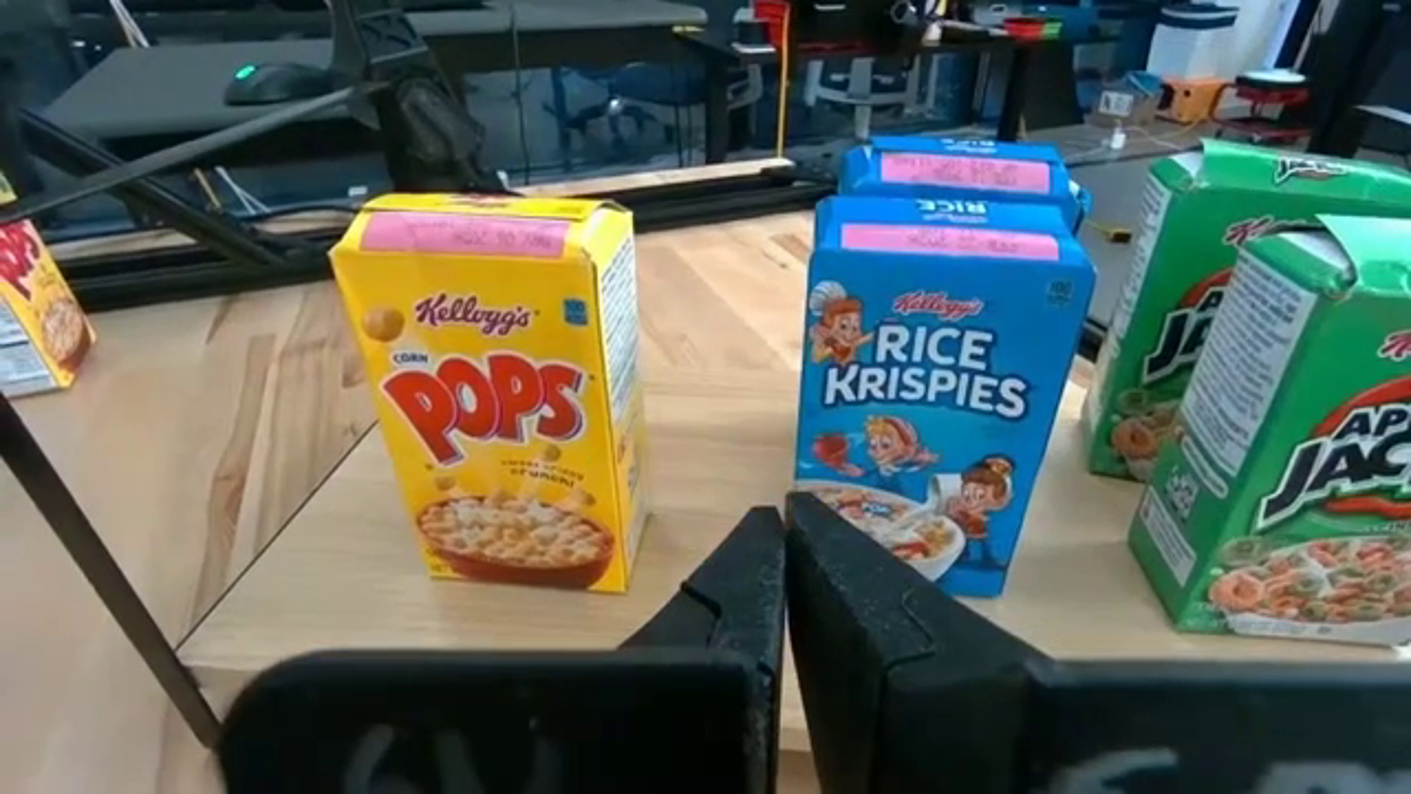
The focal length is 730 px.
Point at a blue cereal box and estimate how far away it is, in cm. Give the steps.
Location: (949, 279)
Edge pixels: (800, 384), (1057, 404)
Size in the image = √((1057 − 800)² + (404 − 384)²) = 258 px
Real size ≈ 6.9 cm
Depth = focal length × real size ÷ size in the image = 730 × 6.9 ÷ 258 = 19.5 cm
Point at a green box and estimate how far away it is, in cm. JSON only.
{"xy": [1271, 526], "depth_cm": 20.7}
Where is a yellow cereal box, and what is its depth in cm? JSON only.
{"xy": [488, 279], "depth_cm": 18.3}
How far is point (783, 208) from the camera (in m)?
0.746
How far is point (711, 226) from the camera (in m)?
0.712
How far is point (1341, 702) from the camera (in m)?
0.036
